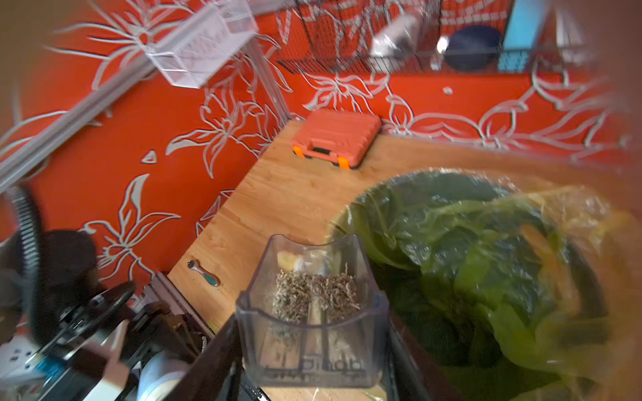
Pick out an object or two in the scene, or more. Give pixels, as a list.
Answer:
- clear plastic sharpener tray (313, 333)

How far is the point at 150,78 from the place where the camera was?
0.602 metres

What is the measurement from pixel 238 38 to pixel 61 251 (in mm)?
582

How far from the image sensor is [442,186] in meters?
0.272

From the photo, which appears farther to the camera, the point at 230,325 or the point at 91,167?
the point at 91,167

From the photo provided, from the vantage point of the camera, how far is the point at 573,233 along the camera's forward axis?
18.7 centimetres

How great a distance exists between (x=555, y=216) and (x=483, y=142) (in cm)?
48.9

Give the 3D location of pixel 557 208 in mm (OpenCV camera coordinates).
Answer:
(219, 11, 201)

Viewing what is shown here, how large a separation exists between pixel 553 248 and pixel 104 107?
82.2 centimetres

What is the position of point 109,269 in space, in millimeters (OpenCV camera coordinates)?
(-586, 198, 642)

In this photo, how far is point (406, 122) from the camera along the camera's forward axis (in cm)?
69.9

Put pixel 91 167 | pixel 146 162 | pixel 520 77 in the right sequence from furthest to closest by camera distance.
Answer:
1. pixel 146 162
2. pixel 91 167
3. pixel 520 77

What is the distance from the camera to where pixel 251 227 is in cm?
71.3

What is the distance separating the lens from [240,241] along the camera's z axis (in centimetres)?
69.7

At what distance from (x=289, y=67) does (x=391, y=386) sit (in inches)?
34.25

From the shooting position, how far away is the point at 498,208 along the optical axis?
0.234 meters

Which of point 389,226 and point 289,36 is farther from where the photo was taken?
point 289,36

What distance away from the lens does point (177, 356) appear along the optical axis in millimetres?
262
